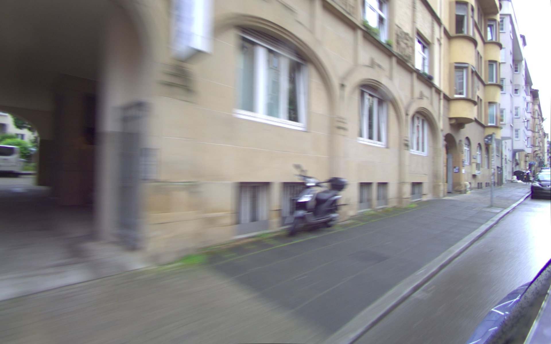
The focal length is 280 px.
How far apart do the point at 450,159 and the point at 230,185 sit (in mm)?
16071

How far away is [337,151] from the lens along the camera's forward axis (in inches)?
280

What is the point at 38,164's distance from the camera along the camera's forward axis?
12828mm

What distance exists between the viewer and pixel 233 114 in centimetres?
505

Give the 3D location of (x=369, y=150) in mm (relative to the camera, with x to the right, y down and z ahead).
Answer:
(2950, -544, 8600)

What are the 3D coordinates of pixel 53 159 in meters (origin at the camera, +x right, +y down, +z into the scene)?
(-7.15, -0.30, 9.34)

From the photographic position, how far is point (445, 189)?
13511mm

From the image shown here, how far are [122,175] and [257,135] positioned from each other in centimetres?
241

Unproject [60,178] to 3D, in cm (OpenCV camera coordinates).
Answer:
(-603, 27, 812)

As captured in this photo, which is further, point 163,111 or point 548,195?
point 548,195

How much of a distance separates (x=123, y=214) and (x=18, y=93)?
919cm

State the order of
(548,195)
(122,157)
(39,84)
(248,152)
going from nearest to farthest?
(122,157)
(248,152)
(39,84)
(548,195)

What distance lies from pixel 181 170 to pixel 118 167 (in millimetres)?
1359

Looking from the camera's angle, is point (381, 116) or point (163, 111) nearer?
point (163, 111)

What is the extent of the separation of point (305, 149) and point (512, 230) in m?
5.67

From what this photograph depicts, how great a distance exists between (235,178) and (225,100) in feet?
4.30

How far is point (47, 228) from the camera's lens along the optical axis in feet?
18.1

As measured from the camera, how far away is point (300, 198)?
5.73m

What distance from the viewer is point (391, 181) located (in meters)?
9.73

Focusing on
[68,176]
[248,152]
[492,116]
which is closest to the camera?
[248,152]

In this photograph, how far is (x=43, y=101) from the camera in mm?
11288

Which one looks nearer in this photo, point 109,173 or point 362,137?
point 109,173

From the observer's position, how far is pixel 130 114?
197 inches
